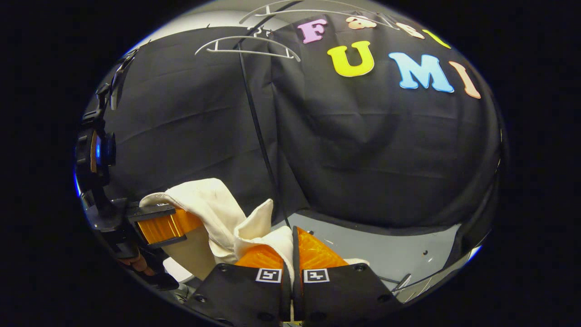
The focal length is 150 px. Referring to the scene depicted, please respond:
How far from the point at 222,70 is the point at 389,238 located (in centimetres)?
196.8

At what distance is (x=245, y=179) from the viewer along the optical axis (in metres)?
1.107

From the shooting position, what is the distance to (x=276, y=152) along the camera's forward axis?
43.68 inches

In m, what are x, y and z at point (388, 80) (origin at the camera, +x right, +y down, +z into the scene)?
(0.526, -0.534, 0.527)

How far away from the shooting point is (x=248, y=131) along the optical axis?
106.4 centimetres

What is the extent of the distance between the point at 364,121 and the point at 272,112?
0.669m

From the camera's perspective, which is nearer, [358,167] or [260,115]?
[358,167]

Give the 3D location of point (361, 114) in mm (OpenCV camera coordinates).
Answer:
(401, -344, 723)

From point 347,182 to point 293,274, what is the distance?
946 millimetres

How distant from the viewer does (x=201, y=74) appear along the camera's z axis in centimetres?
75.9

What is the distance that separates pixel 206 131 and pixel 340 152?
3.117 feet

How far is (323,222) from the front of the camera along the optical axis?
1.088m

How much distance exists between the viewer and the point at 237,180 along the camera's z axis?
3.523 ft

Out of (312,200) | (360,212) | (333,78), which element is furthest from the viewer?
(312,200)

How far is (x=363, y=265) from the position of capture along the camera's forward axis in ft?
0.202

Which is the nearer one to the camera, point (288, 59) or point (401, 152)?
point (401, 152)

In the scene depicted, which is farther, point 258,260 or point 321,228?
point 321,228

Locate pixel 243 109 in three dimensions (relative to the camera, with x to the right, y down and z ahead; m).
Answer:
(-0.381, -0.507, 1.016)

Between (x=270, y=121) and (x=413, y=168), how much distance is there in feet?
3.424

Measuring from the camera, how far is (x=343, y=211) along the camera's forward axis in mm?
1035

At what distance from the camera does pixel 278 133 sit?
1109 mm

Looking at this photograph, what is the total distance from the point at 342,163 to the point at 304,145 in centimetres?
30.8

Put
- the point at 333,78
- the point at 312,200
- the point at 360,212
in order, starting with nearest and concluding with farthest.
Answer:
the point at 333,78 → the point at 360,212 → the point at 312,200
